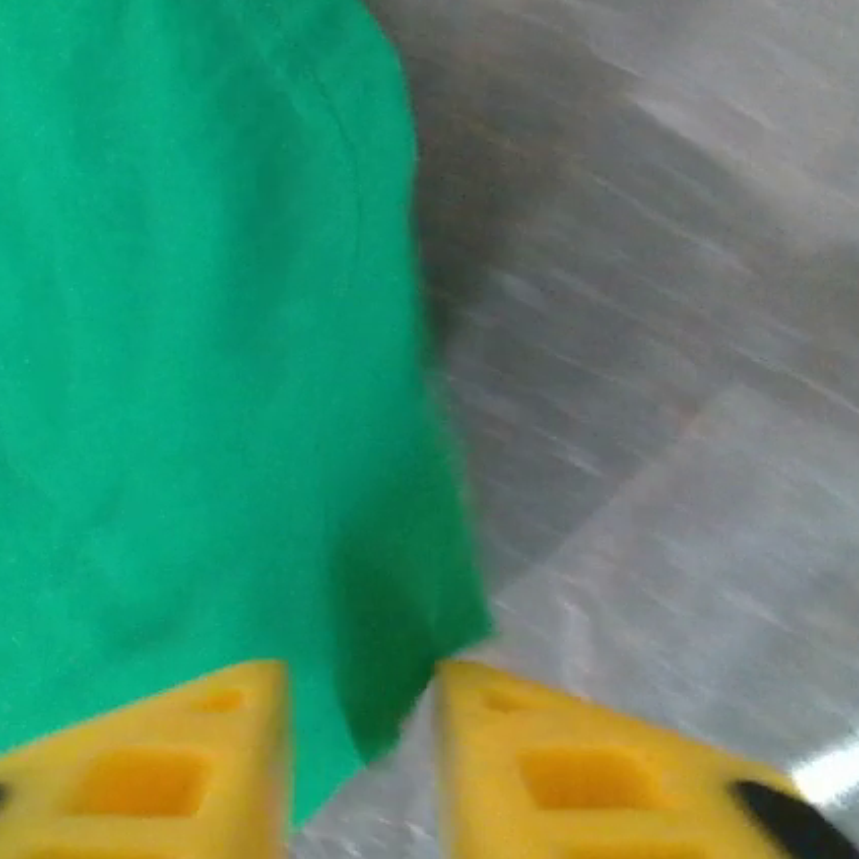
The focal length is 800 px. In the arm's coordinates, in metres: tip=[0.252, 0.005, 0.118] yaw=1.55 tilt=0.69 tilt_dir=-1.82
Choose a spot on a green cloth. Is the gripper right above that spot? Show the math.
Green cloth: pixel (106, 108)
Where the gripper would land: (666, 447)
Offset right in the picture ≈ -0.125 m
Offset up in the picture ≈ 0.070 m
Picture right, in the arm's axes = (cos(yaw), sin(yaw)) = (cos(1.55), sin(1.55)) = (0.021, 1.000)
Picture up, in the arm's axes = (-sin(yaw), cos(yaw)) = (-1.000, 0.021)
Move = offset right * picture right + offset up * picture up = -0.125 * (0.021, 1.000) + 0.070 * (-1.000, 0.021) = (-0.073, -0.124) m
Goal = tip + move = (0.252, 0.005) + (-0.073, -0.124) = (0.179, -0.119) m
Distance to move = sqrt((-0.073)^2 + (-0.124)^2) = 0.144 m
Lined up (within 0.02 m)? 0.144 >= 0.02, so no
